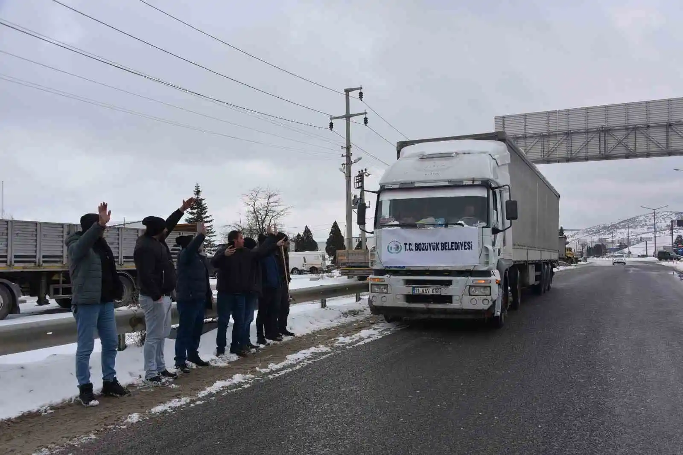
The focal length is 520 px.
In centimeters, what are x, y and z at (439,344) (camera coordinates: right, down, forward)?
(152, 182, 807)

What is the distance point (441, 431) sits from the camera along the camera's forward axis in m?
4.24

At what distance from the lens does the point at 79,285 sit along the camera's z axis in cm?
497

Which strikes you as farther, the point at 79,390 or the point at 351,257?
the point at 351,257

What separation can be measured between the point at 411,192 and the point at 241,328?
398cm

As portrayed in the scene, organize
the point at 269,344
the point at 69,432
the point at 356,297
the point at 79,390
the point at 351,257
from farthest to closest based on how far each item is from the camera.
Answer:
the point at 351,257
the point at 356,297
the point at 269,344
the point at 79,390
the point at 69,432

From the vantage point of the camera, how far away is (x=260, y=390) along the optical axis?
5.51 metres

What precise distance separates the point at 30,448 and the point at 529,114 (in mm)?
29886

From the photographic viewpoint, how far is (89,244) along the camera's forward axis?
4832mm

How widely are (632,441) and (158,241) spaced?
4942mm

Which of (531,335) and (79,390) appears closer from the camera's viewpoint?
(79,390)

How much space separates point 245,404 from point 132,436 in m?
1.13

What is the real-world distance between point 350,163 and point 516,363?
908 inches

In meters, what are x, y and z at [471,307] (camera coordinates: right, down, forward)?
(2.13, 1.31, 8.50)

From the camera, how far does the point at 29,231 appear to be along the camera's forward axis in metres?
13.8

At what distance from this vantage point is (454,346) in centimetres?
787

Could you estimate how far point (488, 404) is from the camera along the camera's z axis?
4988 mm

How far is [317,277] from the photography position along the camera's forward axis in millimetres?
31641

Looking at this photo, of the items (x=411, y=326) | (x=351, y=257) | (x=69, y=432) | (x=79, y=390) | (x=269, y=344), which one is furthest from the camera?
(x=351, y=257)

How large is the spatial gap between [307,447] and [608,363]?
15.1 ft

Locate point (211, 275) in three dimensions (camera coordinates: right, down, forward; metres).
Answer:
(-4.44, 1.64, 17.78)

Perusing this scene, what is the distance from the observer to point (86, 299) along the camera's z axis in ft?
16.3

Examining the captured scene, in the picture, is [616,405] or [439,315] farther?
[439,315]
